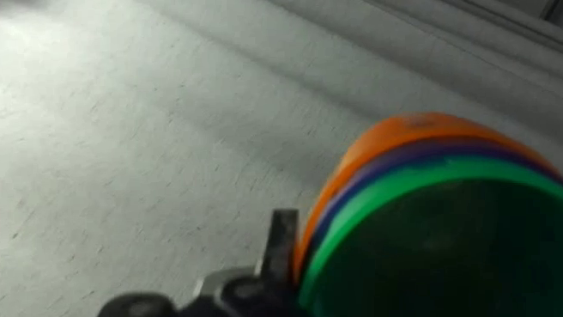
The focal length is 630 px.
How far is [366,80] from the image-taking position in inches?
70.01

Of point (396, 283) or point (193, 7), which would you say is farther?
point (193, 7)

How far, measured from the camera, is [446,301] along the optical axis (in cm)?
18.7

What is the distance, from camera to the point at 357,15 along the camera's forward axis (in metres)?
2.036

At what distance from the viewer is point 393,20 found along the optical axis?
6.718 feet

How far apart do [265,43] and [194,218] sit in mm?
671

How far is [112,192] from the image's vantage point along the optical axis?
4.479ft

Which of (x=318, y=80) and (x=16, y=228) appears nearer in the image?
(x=16, y=228)

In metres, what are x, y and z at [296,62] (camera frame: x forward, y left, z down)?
(1.778, -0.044, -0.272)

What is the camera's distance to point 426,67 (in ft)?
6.250

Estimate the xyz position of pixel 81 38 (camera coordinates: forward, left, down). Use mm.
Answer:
(1700, 526, -318)

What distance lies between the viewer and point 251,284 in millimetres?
120

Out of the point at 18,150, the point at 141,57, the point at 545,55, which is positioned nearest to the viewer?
the point at 18,150

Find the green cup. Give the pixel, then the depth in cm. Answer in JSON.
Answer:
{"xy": [475, 255], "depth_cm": 18.6}

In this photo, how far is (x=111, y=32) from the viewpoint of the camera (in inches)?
68.41

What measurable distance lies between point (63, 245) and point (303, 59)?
33.45 inches

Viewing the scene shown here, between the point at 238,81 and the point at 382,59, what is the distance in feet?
1.519

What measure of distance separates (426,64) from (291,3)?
1.568 ft
